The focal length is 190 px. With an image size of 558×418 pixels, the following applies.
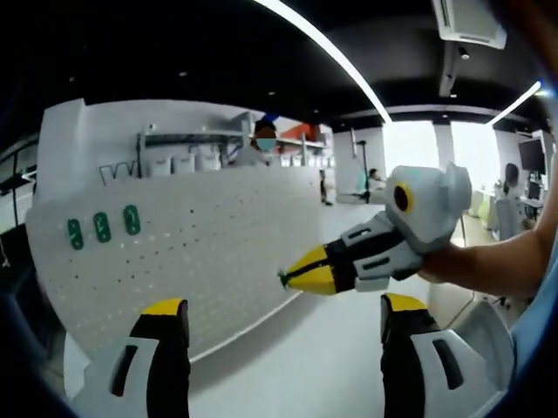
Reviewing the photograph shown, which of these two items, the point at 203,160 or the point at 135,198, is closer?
the point at 135,198

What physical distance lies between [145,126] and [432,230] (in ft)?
7.77

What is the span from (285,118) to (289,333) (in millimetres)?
4456

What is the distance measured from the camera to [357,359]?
0.26 m

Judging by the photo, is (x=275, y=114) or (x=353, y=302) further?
(x=275, y=114)

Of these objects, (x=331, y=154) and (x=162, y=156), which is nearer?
(x=162, y=156)

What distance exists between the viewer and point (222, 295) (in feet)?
1.09

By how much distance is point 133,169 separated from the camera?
1.88 metres

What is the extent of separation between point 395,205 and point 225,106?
3.47 metres

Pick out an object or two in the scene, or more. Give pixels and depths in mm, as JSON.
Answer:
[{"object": "white table", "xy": [296, 366], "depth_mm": 268}, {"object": "white perforated mounting plate", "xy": [200, 252], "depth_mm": 296}]

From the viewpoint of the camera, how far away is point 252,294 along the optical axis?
0.39m

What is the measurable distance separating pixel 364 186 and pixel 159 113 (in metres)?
3.10

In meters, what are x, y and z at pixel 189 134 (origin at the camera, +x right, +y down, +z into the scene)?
(-1.184, -1.004, 2.029)

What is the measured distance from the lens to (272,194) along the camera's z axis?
416 millimetres

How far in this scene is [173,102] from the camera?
2.13 meters

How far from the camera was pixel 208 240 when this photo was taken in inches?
12.09

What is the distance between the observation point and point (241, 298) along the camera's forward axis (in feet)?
1.20

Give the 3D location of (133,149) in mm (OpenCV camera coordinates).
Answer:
(-2035, -869, 1839)
